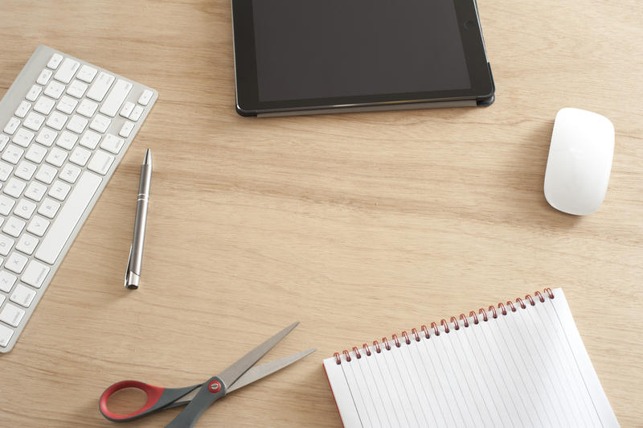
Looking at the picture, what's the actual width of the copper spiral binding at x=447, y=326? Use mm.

Probably around 13 mm.

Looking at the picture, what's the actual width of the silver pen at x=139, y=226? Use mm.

Probably around 10 mm.

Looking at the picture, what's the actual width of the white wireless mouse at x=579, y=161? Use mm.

Probably around 66 mm.

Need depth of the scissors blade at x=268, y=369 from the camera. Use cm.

About 64.2 cm.

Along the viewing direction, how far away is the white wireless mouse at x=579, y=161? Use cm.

I'd estimate 70.2 cm.

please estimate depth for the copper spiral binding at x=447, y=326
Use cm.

It's about 65.6 cm away.

